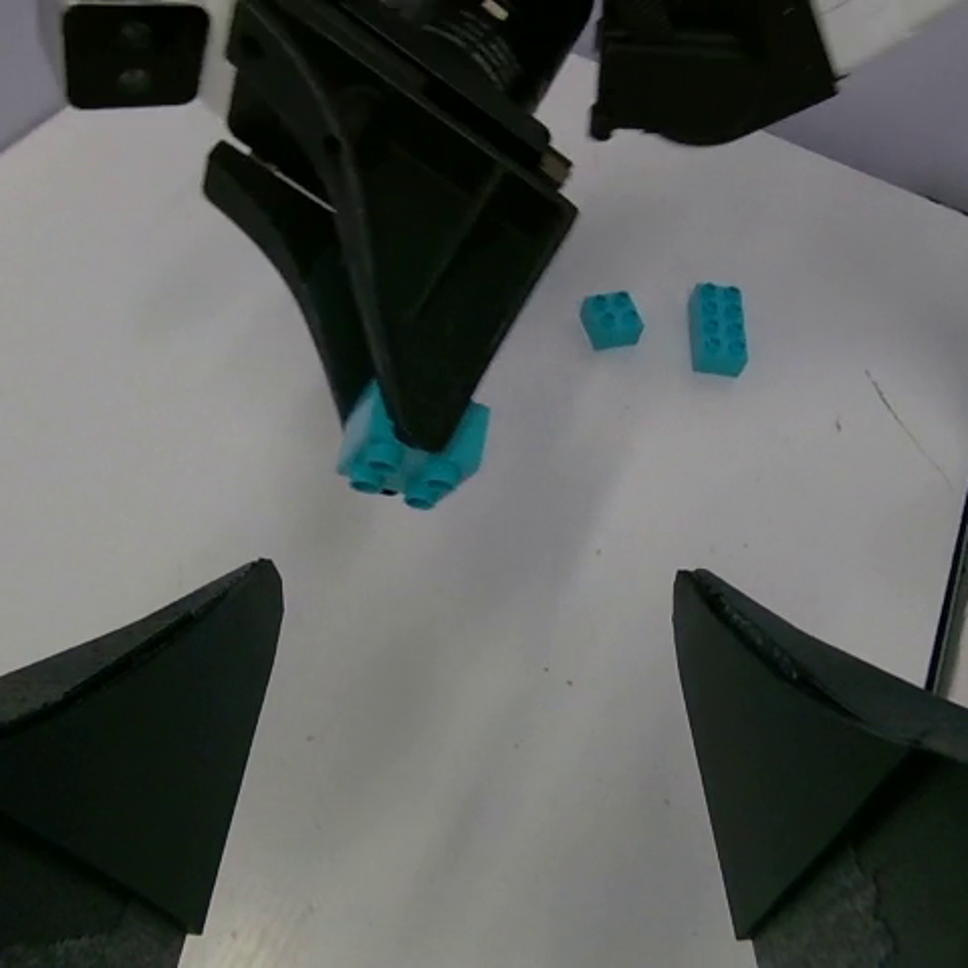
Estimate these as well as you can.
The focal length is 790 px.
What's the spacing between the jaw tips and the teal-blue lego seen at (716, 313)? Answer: Estimated at 17.0 inches.
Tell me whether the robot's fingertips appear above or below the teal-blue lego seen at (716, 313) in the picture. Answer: In the picture, the robot's fingertips are below the teal-blue lego seen at (716, 313).
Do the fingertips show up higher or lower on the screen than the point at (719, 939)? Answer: The fingertips are higher in the photo.
